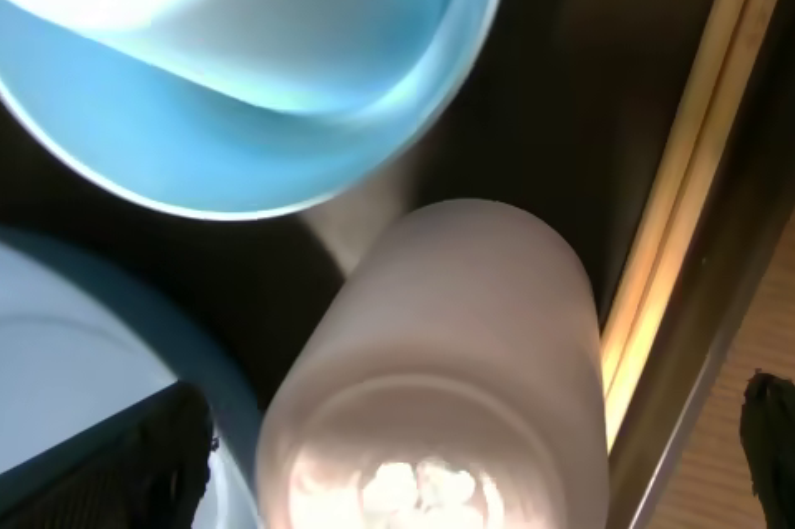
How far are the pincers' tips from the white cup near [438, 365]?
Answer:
2.1 cm.
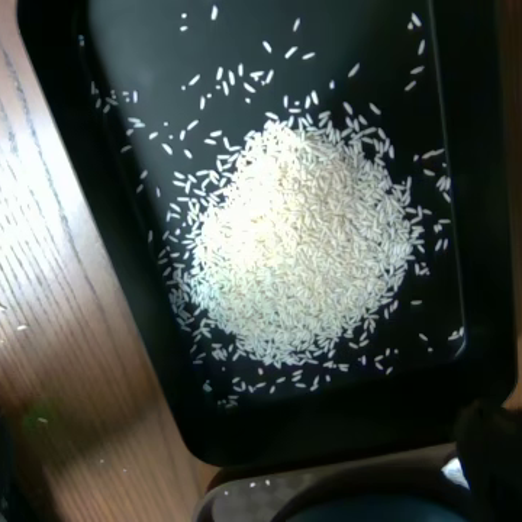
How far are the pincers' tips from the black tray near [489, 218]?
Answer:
20.2 cm.
